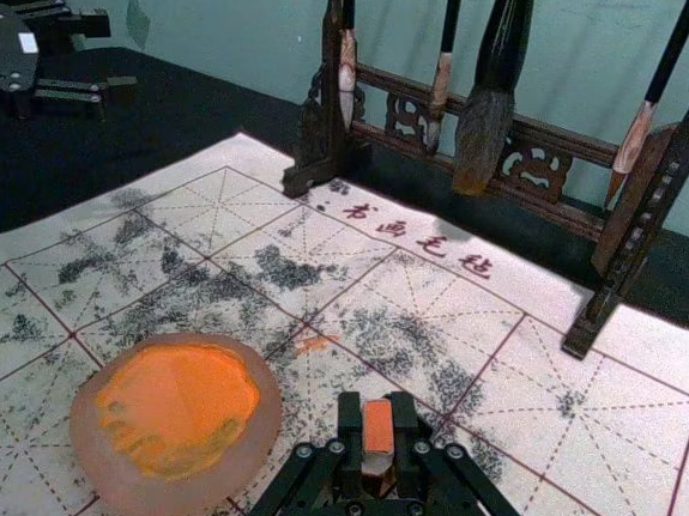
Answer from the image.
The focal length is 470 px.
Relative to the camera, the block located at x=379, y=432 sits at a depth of 15.1 centimeters.
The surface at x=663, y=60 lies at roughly 21.3 centimeters from the camera.
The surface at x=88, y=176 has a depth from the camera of 43.2 centimeters.
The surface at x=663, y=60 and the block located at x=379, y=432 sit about 21.0 centimeters from each other.
